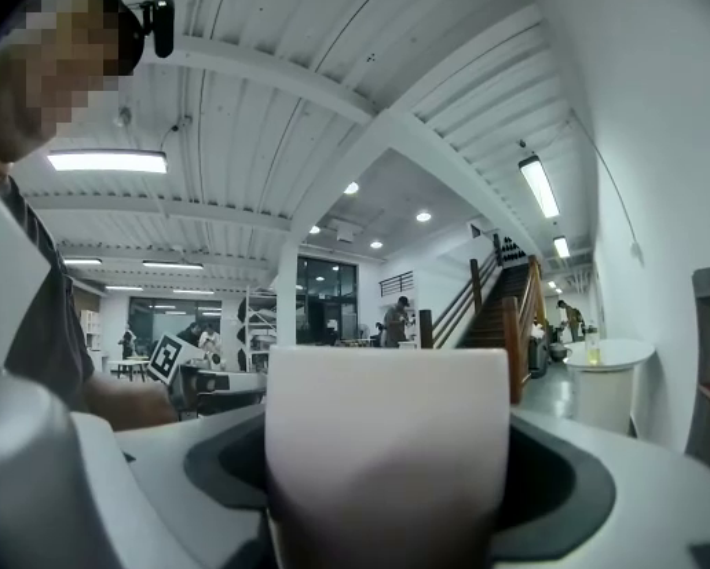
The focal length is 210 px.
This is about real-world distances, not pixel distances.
Measured point to point, point (566, 251) and point (556, 149) are 2.47 m apart.
The distance from the camera to point (365, 241) is 8.21 m.
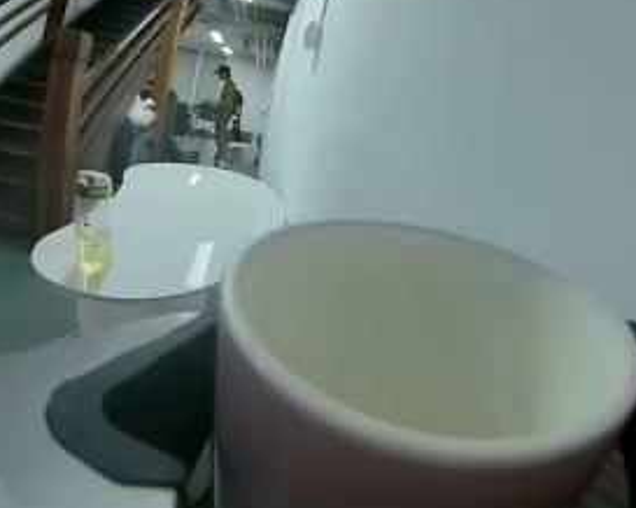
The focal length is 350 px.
Measured point to point, point (383, 3) and point (550, 250) are 0.47 m apart.
The distance from the camera to point (383, 3) is 0.44 m.
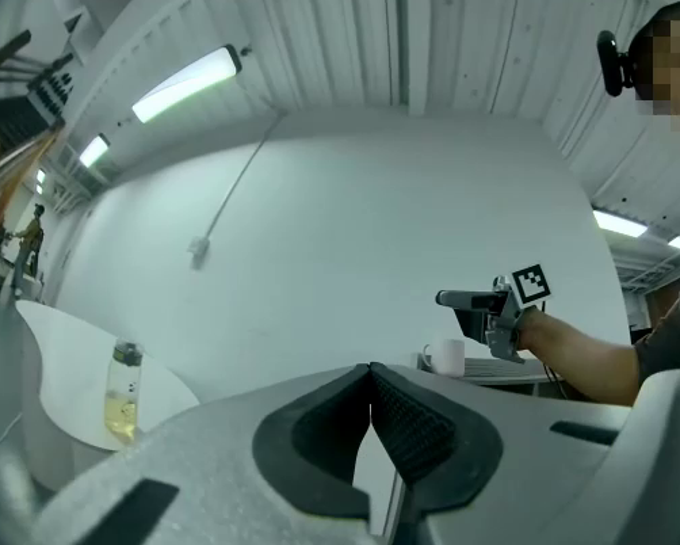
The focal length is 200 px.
Measured point to point, point (347, 88) and the grey wooden shelf near (507, 373) are 1.78 m apart.
The distance from the camera to the grey wooden shelf near (507, 373) is 0.40 m.
